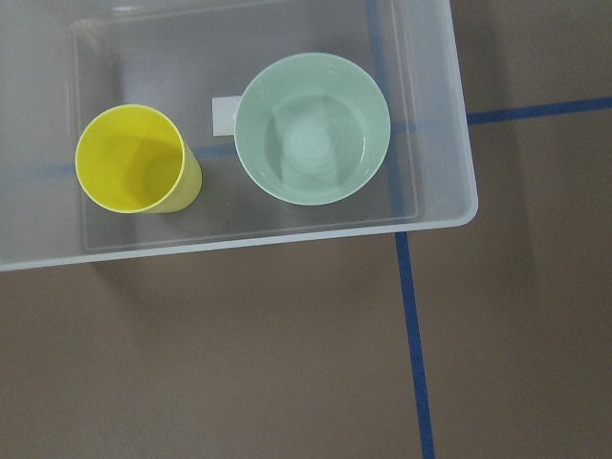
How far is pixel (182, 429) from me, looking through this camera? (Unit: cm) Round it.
37 centimetres.
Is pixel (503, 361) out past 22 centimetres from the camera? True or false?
True.
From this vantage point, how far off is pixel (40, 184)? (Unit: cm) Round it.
35 centimetres.
